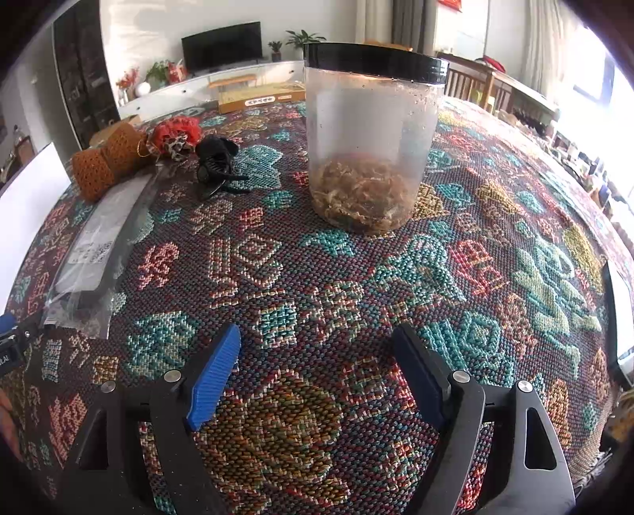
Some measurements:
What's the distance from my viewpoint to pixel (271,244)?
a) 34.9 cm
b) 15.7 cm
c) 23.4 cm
b
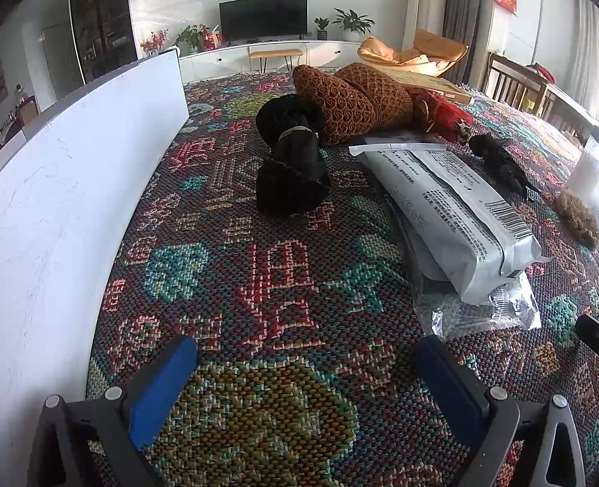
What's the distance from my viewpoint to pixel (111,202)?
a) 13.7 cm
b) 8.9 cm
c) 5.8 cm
a
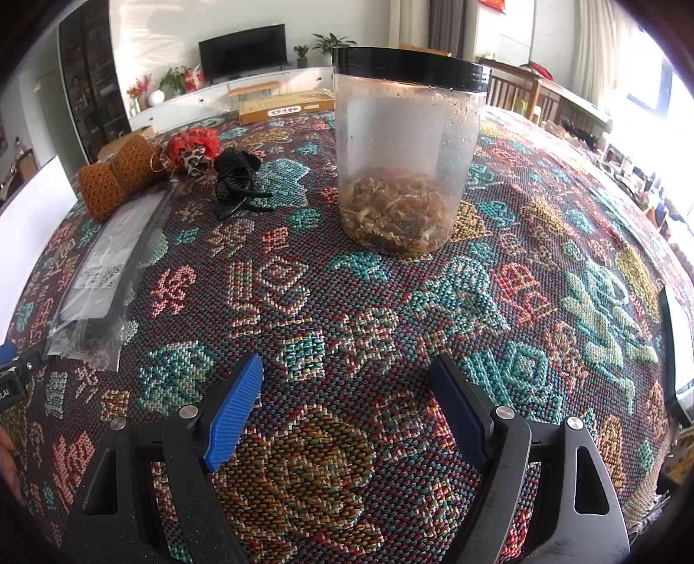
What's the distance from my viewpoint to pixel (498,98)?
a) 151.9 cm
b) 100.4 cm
a
